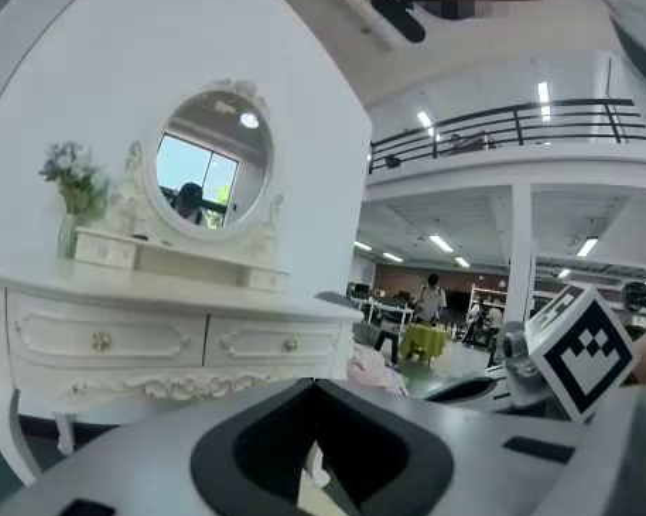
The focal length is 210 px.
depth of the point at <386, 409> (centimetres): 7.1
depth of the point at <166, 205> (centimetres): 62.6
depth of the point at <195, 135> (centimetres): 70.0
